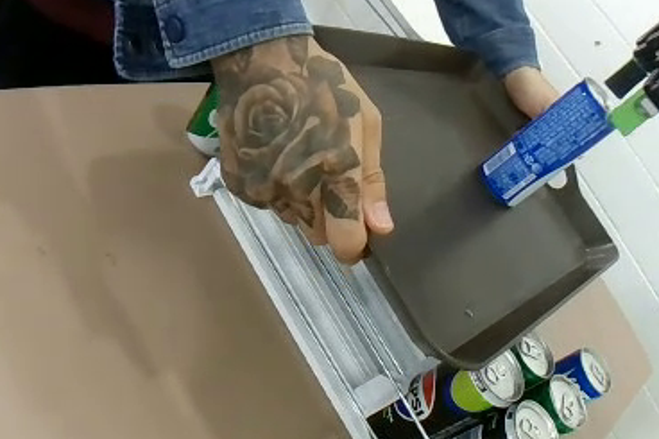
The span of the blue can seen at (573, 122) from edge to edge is 4.8 cm.
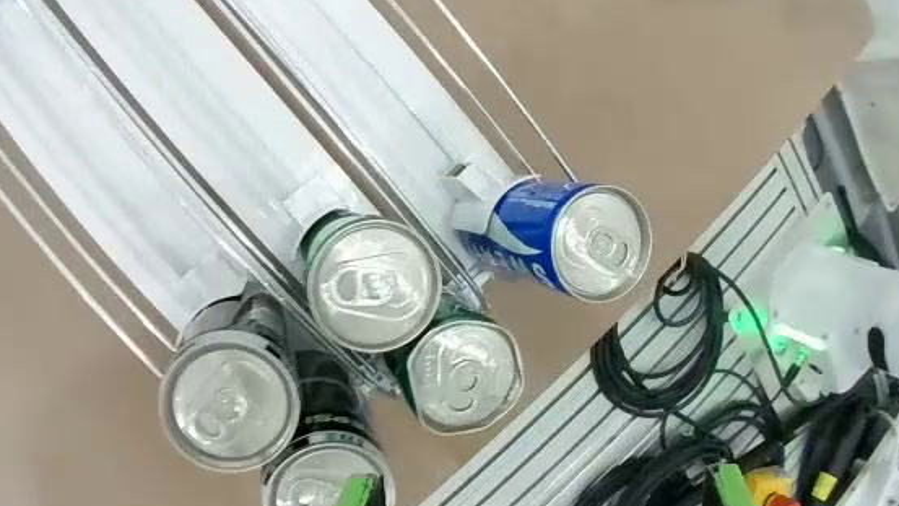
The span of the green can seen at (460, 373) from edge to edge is 4.9 cm.
